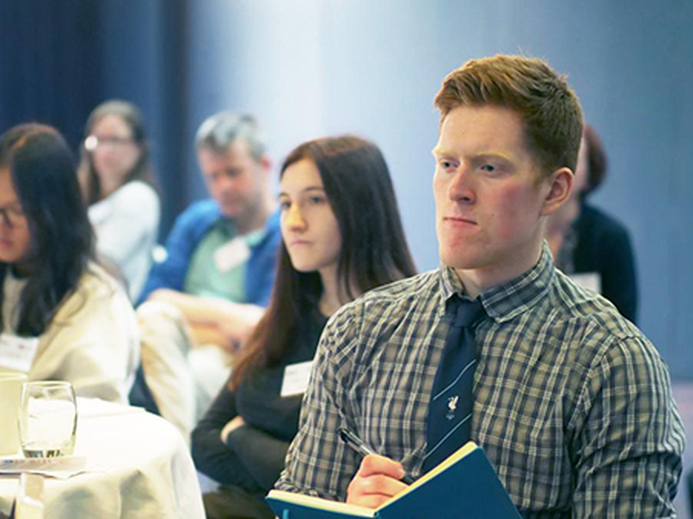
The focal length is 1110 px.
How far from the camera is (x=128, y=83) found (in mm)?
8561

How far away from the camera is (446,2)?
7.92 meters

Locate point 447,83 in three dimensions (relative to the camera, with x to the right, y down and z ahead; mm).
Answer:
(156, -271, 1710)

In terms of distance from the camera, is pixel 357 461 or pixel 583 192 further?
pixel 583 192

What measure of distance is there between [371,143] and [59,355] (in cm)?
102

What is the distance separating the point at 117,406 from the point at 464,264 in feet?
3.52

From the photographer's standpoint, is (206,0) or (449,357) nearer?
(449,357)

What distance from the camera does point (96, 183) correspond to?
582 centimetres

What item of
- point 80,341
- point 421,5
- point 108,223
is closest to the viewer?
point 80,341

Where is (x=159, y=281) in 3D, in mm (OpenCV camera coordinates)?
(-887, 105, 5257)

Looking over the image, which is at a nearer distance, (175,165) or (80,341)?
(80,341)

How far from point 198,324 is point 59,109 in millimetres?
3983

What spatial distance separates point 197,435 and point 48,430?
1.14 m

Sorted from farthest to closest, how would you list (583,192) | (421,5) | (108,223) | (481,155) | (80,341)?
(421,5) → (108,223) → (583,192) → (80,341) → (481,155)

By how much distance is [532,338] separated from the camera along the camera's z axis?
1.66 m

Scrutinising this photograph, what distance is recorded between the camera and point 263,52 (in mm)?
8659

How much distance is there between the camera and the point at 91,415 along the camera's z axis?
2.31m

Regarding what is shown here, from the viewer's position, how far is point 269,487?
2.64 m

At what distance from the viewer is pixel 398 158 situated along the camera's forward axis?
8.06 metres

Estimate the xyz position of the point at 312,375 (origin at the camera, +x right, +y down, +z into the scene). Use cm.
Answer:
(-6, 19, 186)

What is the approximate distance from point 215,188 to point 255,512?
267 cm

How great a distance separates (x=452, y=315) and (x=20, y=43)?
675cm

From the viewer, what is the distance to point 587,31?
24.6 feet
